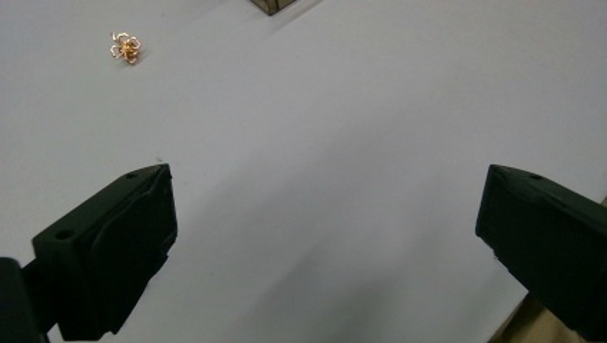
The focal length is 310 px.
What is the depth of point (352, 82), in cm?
18.3
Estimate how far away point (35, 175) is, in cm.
17.6
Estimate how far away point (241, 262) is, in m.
0.144
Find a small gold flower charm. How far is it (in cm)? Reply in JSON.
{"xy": [125, 50], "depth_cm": 20.3}
